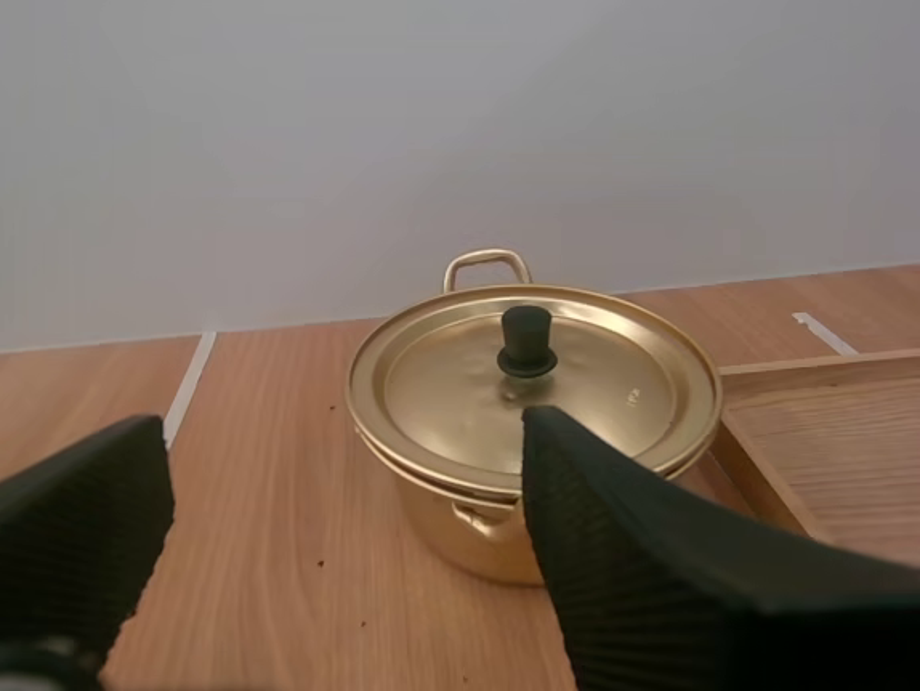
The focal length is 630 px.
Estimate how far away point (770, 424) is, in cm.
34.1
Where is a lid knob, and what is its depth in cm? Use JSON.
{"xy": [528, 342], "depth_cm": 28.3}
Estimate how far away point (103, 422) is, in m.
0.407
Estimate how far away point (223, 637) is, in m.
0.261
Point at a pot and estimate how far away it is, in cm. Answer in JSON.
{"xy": [488, 523], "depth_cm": 23.8}
